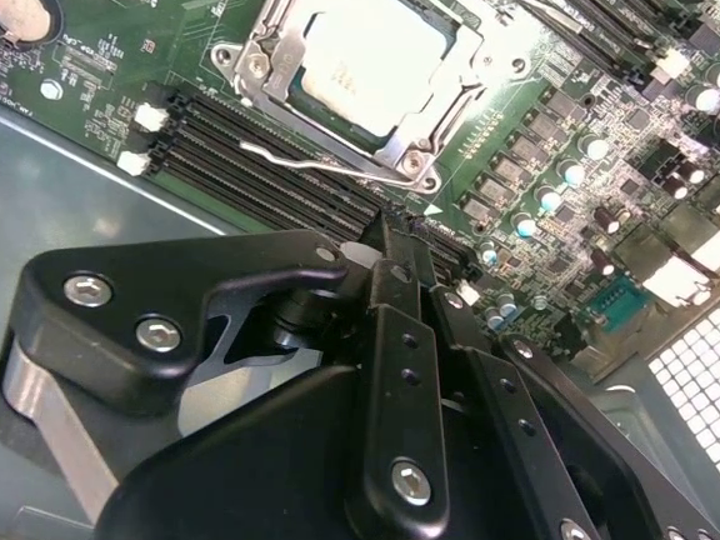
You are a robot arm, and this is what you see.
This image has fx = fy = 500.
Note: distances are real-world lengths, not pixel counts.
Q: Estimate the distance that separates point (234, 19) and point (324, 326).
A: Close to 12.6 centimeters.
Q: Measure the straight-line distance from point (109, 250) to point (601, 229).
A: Just about 20.3 centimeters.
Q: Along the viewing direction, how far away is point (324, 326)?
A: The depth is 11.1 centimeters.
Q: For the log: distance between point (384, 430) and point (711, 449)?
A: Roughly 16.5 centimeters.
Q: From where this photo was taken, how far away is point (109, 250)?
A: Maybe 8.0 centimeters.
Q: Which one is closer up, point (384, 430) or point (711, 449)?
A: Point (384, 430), it seems.
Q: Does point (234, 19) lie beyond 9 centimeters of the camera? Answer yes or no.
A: yes
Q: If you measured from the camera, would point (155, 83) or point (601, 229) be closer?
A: That's point (155, 83).
